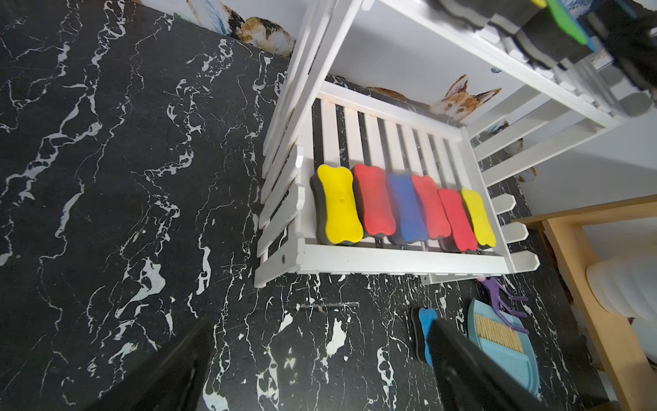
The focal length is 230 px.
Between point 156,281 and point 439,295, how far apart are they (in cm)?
42.8

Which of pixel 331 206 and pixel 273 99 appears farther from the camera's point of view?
pixel 273 99

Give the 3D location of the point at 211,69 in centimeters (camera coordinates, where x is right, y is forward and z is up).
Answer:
(-18.7, 39.2, 21.0)

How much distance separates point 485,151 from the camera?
341mm

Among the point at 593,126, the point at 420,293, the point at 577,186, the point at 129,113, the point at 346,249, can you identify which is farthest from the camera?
the point at 577,186

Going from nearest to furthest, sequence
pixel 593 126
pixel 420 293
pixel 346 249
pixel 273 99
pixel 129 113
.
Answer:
1. pixel 346 249
2. pixel 593 126
3. pixel 129 113
4. pixel 420 293
5. pixel 273 99

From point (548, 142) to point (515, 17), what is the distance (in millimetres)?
196

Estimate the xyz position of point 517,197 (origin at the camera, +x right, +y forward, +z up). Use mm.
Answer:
(559, 651, 10)

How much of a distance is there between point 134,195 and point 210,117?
15.0 centimetres

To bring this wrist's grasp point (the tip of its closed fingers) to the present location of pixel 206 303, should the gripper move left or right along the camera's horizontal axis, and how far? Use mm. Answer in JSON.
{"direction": "left", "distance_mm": 132}

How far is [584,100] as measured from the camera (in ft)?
0.60

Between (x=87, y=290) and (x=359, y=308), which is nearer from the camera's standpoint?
(x=87, y=290)

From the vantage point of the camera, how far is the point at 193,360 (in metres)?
0.09

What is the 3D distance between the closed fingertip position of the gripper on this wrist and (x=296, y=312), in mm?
225

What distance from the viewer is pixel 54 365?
20.4cm

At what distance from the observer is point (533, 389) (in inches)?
15.61

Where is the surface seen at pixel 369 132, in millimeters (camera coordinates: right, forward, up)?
(59, 286, 79)

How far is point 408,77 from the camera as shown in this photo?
561 millimetres

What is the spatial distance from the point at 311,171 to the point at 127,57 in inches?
13.50

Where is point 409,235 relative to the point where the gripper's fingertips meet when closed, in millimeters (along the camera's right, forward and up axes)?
(86, 131, 19)

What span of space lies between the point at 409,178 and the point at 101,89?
0.41 meters

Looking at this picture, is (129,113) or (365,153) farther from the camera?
(129,113)

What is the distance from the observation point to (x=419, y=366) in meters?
0.34

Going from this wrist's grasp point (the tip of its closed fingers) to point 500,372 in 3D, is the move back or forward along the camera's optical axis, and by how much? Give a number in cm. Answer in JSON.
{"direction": "back", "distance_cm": 3.3}

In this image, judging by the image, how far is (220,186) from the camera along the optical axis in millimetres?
324

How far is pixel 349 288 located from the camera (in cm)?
34.2

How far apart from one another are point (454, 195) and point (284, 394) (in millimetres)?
295
